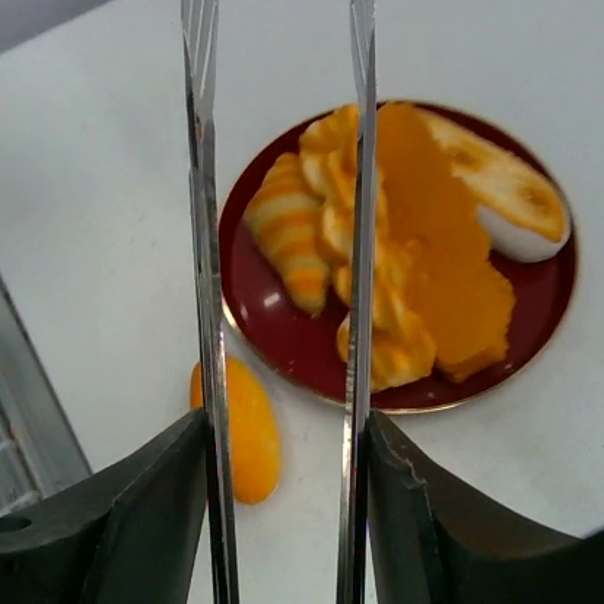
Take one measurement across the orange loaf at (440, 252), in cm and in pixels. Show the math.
Real span ≈ 21.4 cm
Edges: (382, 110), (487, 365)
Apparent span = √((487 - 382)² + (365 - 110)²) = 276 px
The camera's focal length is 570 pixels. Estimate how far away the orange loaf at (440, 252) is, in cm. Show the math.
Distance from the camera = focal length × real span / apparent span = 570 × 21.4 / 276 = 44.2 cm
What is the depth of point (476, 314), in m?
0.417
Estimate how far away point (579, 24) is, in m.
0.582
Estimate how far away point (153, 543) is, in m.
0.096
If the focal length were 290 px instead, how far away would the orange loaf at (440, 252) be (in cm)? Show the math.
Distance from the camera = focal length × real span / apparent span = 290 × 21.4 / 276 = 22.5 cm
